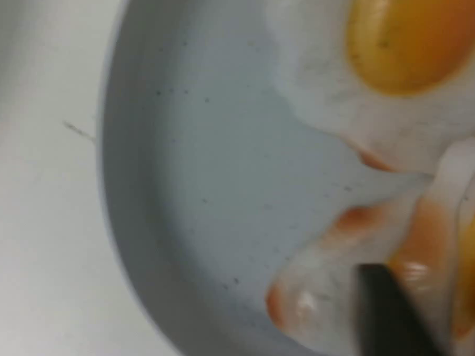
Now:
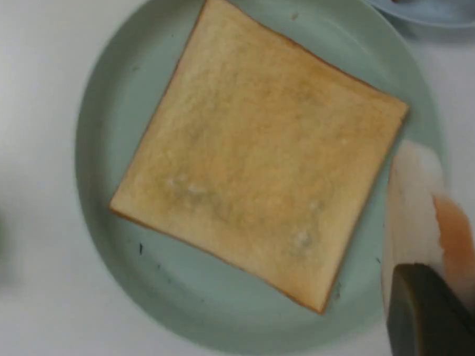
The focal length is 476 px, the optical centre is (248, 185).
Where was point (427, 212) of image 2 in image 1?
moved
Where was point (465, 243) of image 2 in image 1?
on the gripper
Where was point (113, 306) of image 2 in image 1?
out of view
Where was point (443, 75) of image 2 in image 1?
out of view
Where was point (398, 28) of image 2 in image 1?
out of view
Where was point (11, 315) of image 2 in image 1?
out of view
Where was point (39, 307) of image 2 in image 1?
out of view
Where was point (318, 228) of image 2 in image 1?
out of view
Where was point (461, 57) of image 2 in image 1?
out of view
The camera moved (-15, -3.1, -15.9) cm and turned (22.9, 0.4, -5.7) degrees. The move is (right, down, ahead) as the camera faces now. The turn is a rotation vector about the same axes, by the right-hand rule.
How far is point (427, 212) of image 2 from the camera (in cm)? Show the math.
In image 1: it moved, so can't triangulate
Depth by eye ≈ 11.3 cm
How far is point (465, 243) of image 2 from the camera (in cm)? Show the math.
In image 1: it moves with the camera, so can't triangulate
Depth by eye ≈ 10.8 cm
